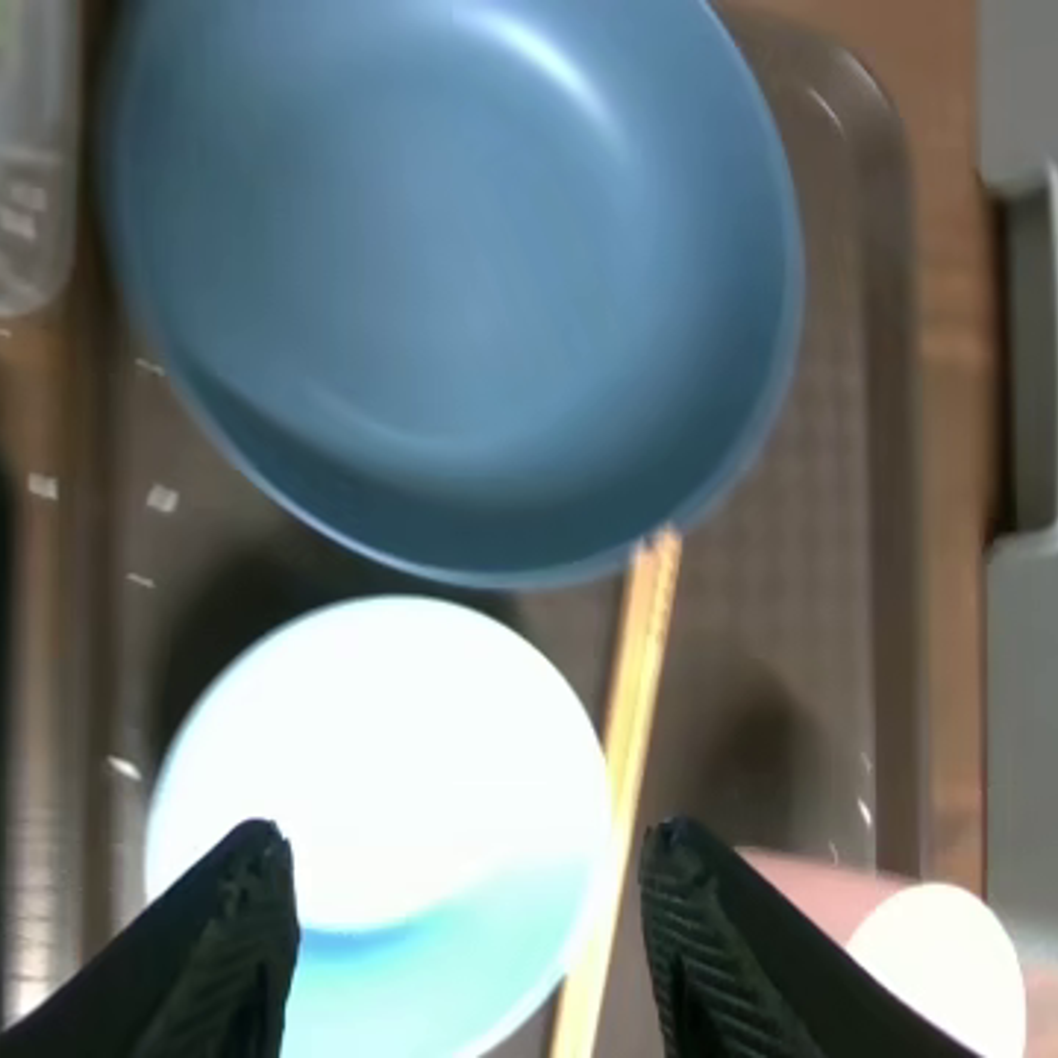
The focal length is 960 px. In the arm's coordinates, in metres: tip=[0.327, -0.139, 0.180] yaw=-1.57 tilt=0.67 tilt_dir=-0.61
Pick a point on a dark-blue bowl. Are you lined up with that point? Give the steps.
Dark-blue bowl: pixel (456, 207)
Where the gripper would land if it went straight down: (205, 715)
Gap right in the image: about 0.079 m
Gap up in the image: about 0.152 m
Image right, in the arm's axes = (cos(yaw), sin(yaw)) = (cos(-1.57), sin(-1.57)) = (0.001, -1.000)
Image up, in the arm's axes = (-sin(yaw), cos(yaw)) = (1.000, 0.001)
Move = gap right * image right + gap up * image up = 0.079 * (0.001, -1.000) + 0.152 * (1.000, 0.001) = (0.152, -0.079) m
Target = tip + move = (0.327, -0.139) + (0.152, -0.079) = (0.479, -0.218) m
Length of the move = sqrt(0.152^2 + (-0.079)^2) = 0.171 m
Lined up (within 0.02 m)? 0.171 >= 0.02, so no
